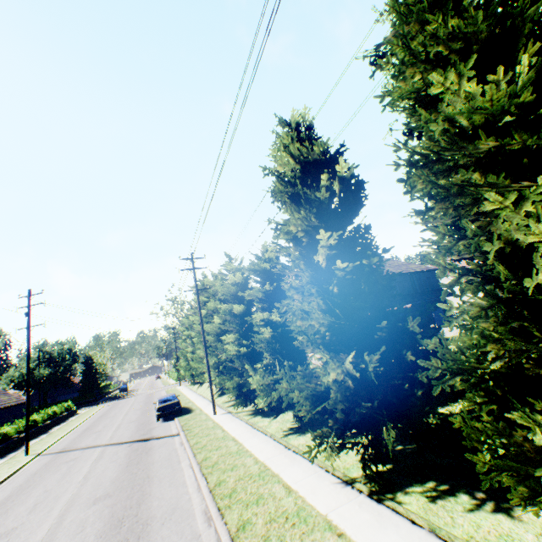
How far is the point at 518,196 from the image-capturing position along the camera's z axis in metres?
4.04

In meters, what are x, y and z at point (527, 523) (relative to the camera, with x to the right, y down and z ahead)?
(4.53, 4.47, 4.79)

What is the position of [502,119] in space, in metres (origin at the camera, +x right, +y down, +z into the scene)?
(3.38, -2.21, 3.96)

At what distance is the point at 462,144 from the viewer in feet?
13.9

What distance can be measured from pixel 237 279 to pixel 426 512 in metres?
14.9

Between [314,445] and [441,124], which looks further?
[314,445]

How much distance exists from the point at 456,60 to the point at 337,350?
736 cm

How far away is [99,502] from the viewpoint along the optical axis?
9.32 meters

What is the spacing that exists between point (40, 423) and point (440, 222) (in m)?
44.4

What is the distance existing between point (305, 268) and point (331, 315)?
1.68m

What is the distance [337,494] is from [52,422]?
125 feet

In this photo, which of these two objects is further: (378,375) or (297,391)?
(378,375)

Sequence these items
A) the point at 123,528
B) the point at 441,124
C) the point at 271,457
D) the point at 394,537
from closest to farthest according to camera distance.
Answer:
the point at 441,124
the point at 394,537
the point at 123,528
the point at 271,457

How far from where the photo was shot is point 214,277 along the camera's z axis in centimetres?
2470

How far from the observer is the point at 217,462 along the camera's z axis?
33.7 feet

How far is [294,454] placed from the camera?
31.3ft

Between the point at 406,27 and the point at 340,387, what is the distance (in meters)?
8.27

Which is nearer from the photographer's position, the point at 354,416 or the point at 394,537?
the point at 394,537

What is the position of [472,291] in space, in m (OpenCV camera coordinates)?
(3.09, 0.32, 4.15)

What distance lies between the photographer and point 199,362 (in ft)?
91.0

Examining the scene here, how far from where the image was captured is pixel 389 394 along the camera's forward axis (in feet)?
22.2

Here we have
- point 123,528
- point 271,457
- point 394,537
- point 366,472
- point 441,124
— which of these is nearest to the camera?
point 441,124

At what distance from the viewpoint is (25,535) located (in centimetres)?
820
